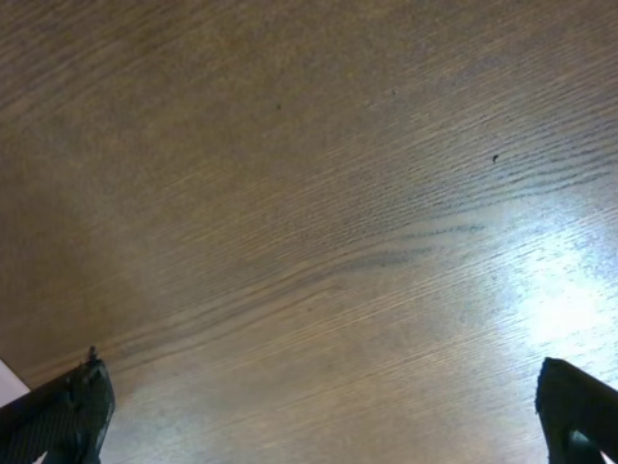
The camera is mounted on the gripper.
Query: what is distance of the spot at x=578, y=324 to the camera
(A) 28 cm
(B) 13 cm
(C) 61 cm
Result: (A)
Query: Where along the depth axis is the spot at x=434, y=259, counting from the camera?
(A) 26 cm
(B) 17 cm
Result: (A)
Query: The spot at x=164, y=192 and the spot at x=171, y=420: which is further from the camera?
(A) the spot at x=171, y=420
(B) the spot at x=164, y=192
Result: (A)
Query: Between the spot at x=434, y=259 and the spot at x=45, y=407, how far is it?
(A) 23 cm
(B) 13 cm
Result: (A)
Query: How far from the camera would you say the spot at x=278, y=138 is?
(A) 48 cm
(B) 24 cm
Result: (B)
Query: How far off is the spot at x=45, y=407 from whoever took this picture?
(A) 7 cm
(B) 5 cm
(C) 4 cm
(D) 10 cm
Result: (A)
